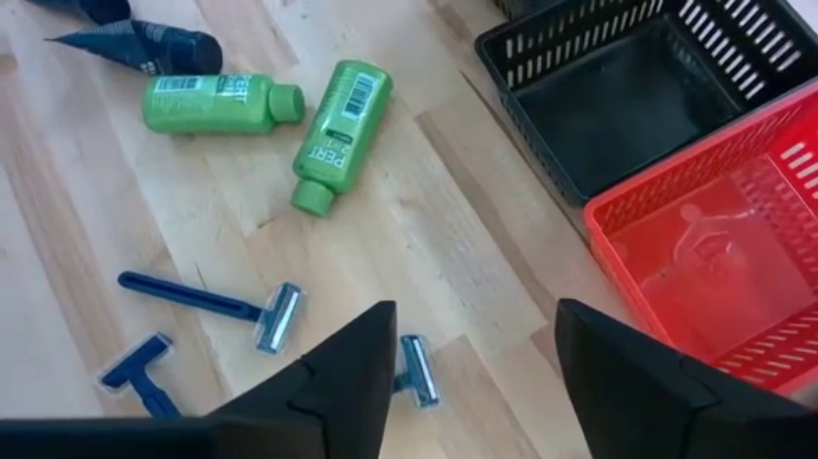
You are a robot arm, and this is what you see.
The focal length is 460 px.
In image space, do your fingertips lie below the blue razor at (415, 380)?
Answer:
No.
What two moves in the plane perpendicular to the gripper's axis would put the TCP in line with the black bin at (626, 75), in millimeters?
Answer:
The gripper should go 107 millimeters right and 58 millimeters up.
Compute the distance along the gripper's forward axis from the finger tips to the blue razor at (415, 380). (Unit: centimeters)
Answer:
10.8 centimeters in the pointing direction.
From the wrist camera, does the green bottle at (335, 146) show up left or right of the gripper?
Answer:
Left, no doubt.
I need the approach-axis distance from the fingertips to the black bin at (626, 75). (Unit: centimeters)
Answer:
About 21.5 centimeters.
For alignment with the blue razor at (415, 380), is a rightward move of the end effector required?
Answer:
No
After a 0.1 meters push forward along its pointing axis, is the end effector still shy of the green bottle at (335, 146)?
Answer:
Yes
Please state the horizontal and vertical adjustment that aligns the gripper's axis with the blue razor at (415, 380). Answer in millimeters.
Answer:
You'd move 26 millimeters left and 97 millimeters down.
